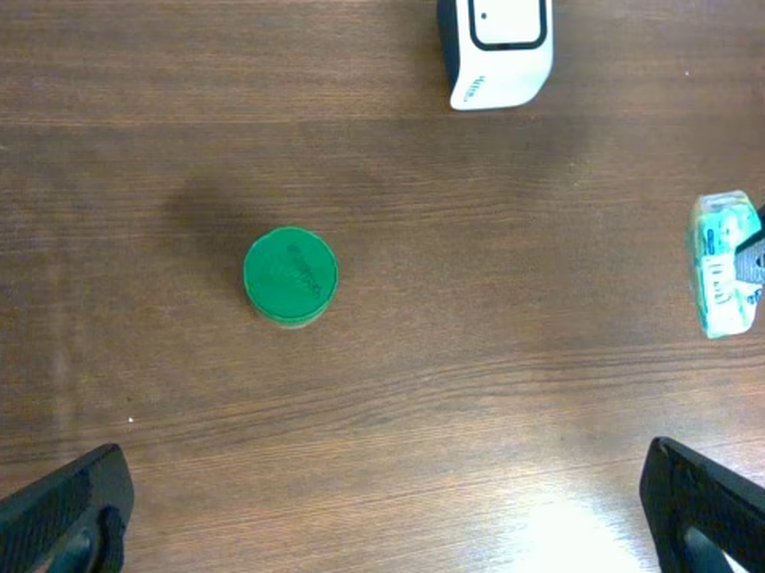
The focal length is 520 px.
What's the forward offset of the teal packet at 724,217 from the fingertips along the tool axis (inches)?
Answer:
That'd be 8.6 inches.
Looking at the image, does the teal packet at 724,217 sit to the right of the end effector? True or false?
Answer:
True.
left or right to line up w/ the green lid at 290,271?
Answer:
My answer: left.
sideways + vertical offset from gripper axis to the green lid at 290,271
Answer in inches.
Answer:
To line the gripper up with the green lid at 290,271 in its own frame, it should move 2.7 inches to the left and 3.0 inches down.
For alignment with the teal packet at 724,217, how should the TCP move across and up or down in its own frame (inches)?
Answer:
Shift 7.7 inches to the right and 0.9 inches down.
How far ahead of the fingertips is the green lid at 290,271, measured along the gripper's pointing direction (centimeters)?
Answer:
About 26.0 centimeters.
